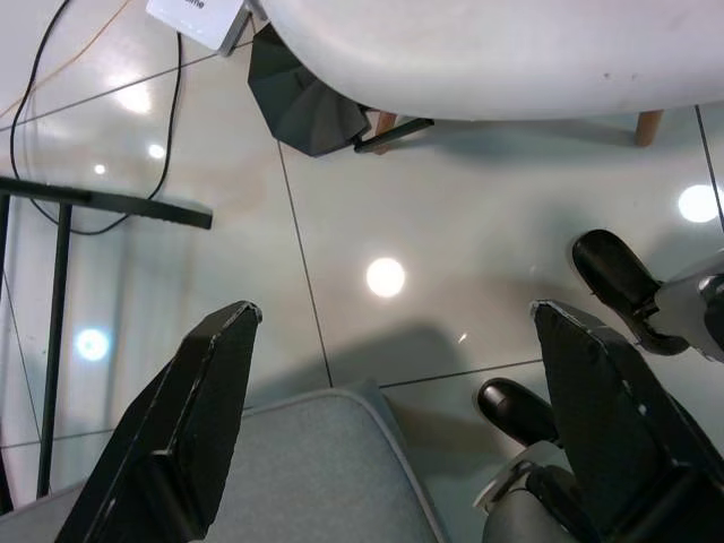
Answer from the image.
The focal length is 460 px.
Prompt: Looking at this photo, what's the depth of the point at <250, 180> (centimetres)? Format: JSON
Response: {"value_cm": 81.9}

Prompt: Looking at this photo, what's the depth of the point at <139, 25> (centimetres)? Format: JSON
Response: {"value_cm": 88.6}

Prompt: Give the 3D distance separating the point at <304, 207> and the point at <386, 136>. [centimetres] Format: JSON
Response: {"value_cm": 18.7}

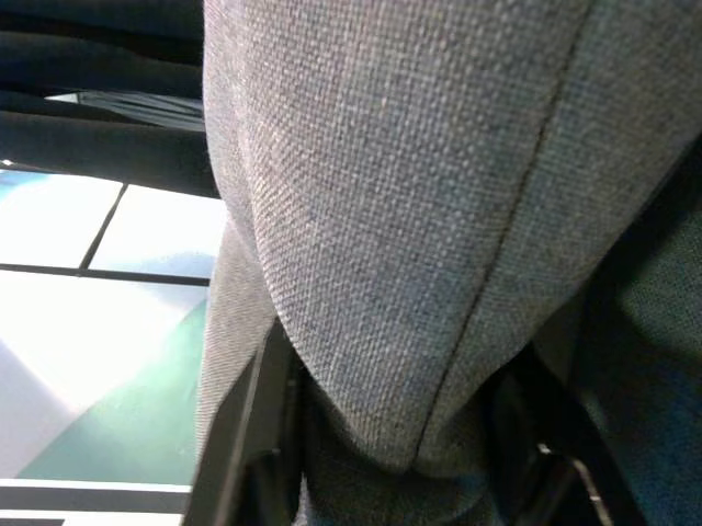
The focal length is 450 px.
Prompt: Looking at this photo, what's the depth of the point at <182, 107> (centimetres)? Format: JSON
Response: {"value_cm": 44.8}

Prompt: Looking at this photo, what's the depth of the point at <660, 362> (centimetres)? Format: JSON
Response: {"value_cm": 8.2}

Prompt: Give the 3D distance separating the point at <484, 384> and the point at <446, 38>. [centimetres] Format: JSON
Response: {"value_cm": 5.0}

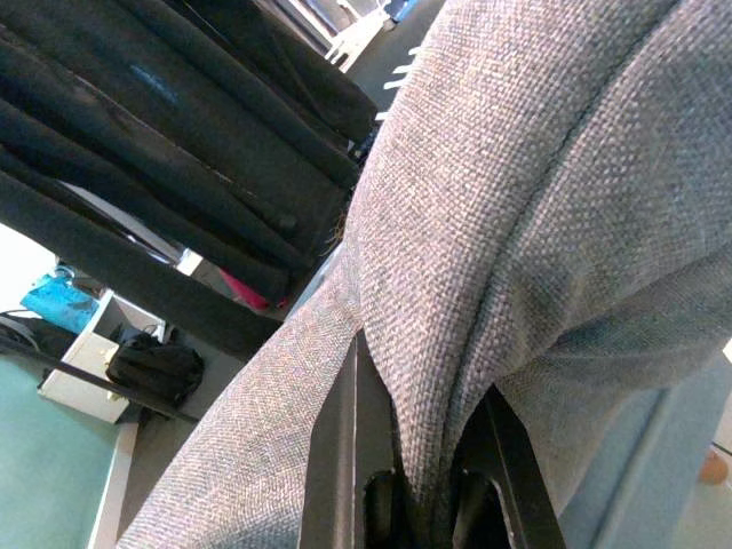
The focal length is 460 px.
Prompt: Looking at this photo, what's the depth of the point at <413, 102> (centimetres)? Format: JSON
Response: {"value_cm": 7.6}

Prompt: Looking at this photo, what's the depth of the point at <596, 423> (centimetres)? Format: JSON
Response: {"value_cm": 11.7}

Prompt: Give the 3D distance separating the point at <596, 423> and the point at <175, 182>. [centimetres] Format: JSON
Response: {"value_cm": 62.1}

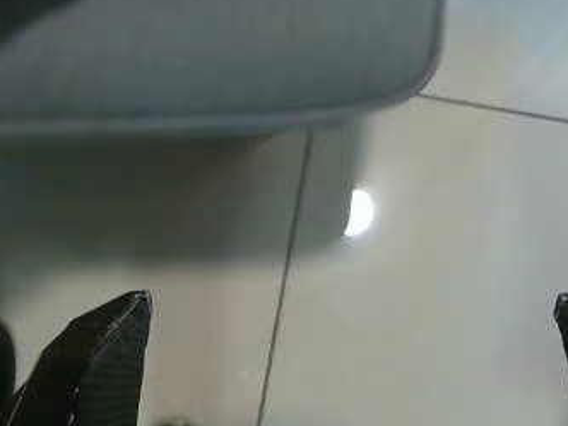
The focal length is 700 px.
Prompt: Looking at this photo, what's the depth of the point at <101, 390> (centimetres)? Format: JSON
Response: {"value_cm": 8.8}

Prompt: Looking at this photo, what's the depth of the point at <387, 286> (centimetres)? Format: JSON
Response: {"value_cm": 62.7}

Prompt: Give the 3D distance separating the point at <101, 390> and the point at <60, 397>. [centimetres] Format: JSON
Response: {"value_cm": 0.8}

